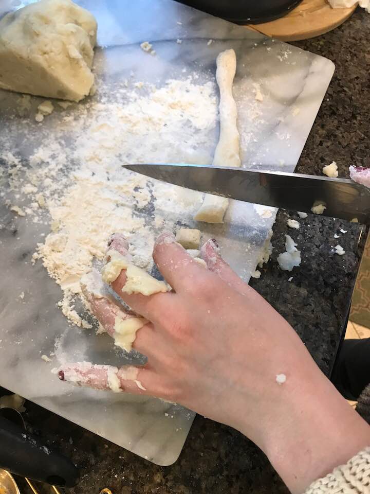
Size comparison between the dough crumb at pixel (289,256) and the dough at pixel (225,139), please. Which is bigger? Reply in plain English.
Taking the dough crumb at pixel (289,256) and the dough at pixel (225,139) at their real sizes, the bigger is the dough.

